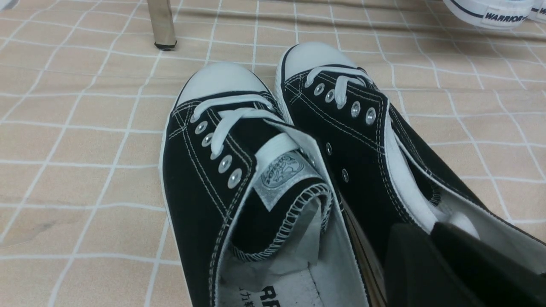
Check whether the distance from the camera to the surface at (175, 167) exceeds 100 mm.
yes

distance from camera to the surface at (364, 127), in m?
0.205 m

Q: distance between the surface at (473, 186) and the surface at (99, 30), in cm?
39.9 cm

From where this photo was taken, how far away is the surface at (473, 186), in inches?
11.6 in

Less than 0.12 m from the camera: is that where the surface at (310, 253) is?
no

